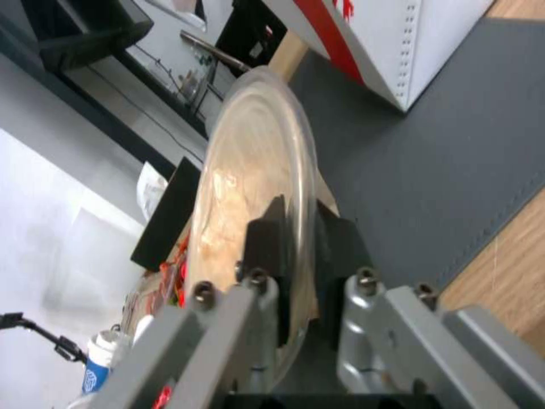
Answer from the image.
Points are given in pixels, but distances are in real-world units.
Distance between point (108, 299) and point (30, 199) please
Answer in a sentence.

My estimate is 31.2 centimeters.

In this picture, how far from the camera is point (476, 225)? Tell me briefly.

Somewhere near 12.4 centimeters.

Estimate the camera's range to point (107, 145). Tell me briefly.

Close to 90.2 centimeters.

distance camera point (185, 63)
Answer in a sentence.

It's about 240.3 centimeters away.

